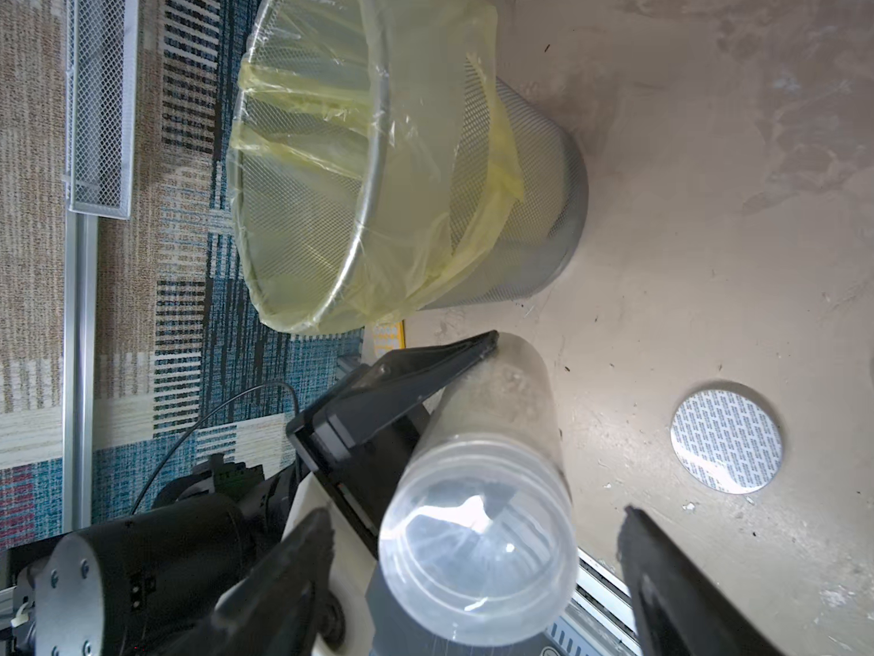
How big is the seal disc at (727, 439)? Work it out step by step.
Actual size ≈ 8.5 cm
Edge pixels: (694, 478), (758, 404)
Size in pixels = √((758 - 694)² + (478 - 404)²) = 98 px
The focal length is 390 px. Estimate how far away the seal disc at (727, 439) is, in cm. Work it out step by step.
Distance = focal length × actual size / size in pixels = 390 × 8.5 / 98 = 33.8 cm
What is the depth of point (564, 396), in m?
0.455
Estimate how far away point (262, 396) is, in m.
0.742
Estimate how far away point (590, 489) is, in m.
0.435
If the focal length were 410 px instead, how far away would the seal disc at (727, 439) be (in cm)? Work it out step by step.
Distance = focal length × actual size / size in pixels = 410 × 8.5 / 98 = 35.6 cm
